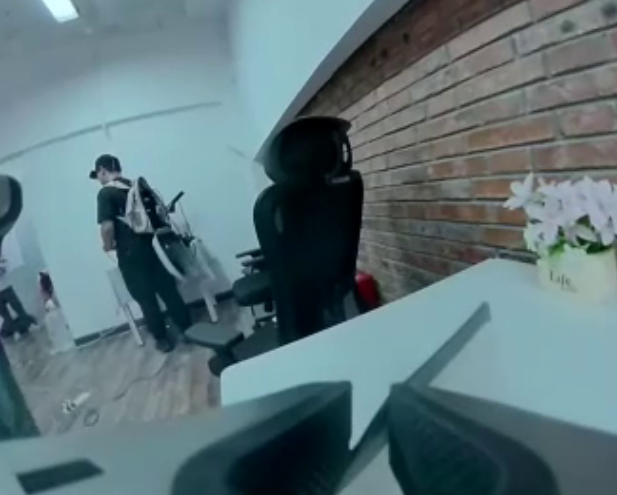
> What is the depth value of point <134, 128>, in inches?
109.5
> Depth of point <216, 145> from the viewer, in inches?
119.8
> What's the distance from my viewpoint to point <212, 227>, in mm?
3112
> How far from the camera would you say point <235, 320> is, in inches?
103.8
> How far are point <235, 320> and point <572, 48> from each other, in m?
2.794
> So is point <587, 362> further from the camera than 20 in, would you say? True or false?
False
